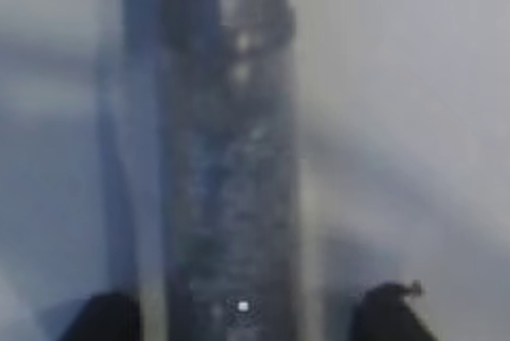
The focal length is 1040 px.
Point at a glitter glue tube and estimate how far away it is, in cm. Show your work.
Pixel: (229, 138)
Edge pixels: (164, 163), (295, 160)
Size in the image = √((295 − 164)² + (163 − 160)²) = 131 px
True size ≈ 1.4 cm
Distance = focal length × true size ÷ size in the image = 1040 × 1.4 ÷ 131 = 11.1 cm
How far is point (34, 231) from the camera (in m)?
0.11
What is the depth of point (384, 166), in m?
0.11
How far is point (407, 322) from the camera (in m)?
0.11
